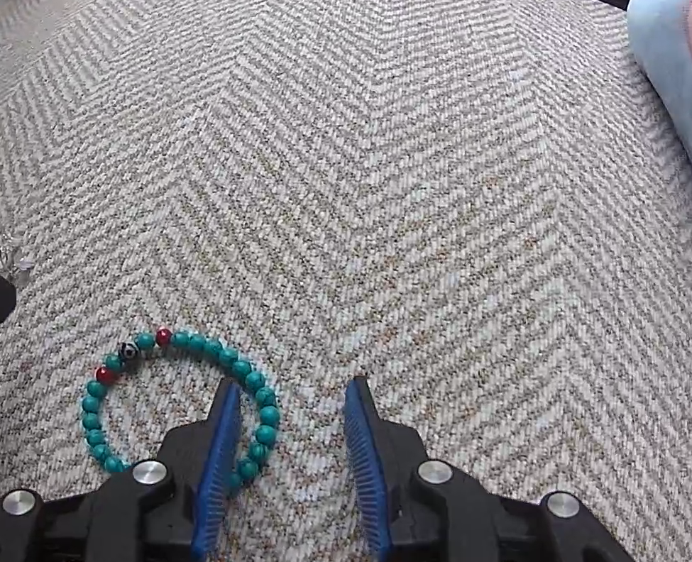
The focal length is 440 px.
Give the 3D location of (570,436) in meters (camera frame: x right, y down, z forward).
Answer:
(0.077, 0.051, 0.125)

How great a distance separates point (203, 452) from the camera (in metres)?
0.080

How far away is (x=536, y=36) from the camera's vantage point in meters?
0.220

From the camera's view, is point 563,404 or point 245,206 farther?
point 245,206

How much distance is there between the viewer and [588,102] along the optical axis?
0.195 metres

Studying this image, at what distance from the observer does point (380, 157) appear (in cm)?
17.0

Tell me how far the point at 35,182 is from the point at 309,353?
15.6 cm

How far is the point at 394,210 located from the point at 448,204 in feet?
0.070

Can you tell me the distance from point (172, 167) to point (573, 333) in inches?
6.67

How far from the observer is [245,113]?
0.595ft

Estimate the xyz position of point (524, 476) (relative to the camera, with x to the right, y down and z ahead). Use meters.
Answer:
(0.058, 0.061, 0.120)

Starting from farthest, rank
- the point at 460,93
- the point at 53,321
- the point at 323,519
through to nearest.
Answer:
the point at 460,93 → the point at 53,321 → the point at 323,519

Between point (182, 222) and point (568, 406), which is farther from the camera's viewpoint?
point (182, 222)

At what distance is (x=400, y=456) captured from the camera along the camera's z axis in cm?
8.2

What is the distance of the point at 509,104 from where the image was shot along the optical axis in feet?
0.620

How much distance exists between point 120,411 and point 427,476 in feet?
0.337

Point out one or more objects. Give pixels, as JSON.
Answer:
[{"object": "turquoise bead bracelet", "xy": [255, 378]}]

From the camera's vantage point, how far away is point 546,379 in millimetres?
133
